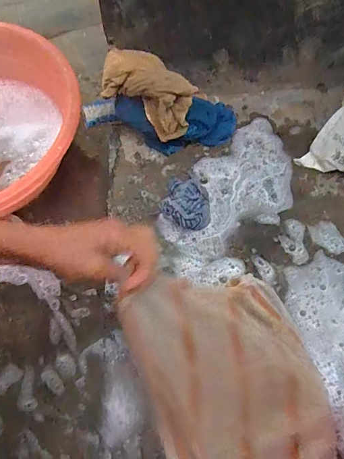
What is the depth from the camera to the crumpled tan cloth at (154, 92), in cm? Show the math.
Edges: (104, 61), (188, 124)
Real span parallel to the image plane ≈ 16.2 cm
Span in the image = √((188 - 104)² + (124 - 61)²) = 105 px
Focal length ≈ 390 px
Distance = focal length · real span / span in the image = 390 · 16.2 / 105 = 60.2 cm
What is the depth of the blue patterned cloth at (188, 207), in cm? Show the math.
Edges: (191, 177), (191, 230)
Real span parallel to the image plane ≈ 7.9 cm
Span in the image = 230 - 177 = 53 px
Distance = focal length · real span / span in the image = 390 · 7.9 / 53 = 58.1 cm
